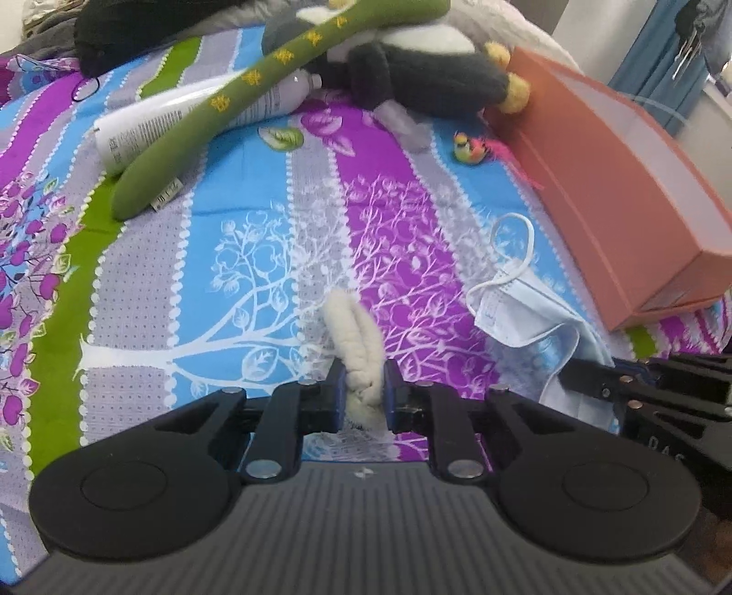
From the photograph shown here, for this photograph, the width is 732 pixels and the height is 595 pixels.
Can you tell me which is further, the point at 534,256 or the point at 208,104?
the point at 534,256

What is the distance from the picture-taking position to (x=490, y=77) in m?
0.299

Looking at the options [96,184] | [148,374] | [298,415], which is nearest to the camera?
[298,415]

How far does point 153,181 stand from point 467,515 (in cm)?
27.9

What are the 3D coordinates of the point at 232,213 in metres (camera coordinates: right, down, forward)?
(-0.098, -0.055, 0.235)

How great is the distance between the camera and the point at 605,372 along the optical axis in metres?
0.144

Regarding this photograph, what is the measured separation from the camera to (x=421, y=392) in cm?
10.7

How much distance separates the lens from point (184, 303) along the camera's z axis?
190 millimetres

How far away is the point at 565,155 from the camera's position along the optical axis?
28.8 centimetres

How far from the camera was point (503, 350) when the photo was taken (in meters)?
0.213

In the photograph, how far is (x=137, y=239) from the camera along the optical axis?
202 mm

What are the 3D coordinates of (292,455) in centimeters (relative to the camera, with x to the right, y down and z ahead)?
(-1.5, 3.5, 6.5)

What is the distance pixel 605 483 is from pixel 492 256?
0.760 feet

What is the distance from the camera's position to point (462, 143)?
12.83 inches

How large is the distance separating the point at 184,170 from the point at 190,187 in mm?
25

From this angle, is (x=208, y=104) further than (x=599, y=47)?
No

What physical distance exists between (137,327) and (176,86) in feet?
1.003
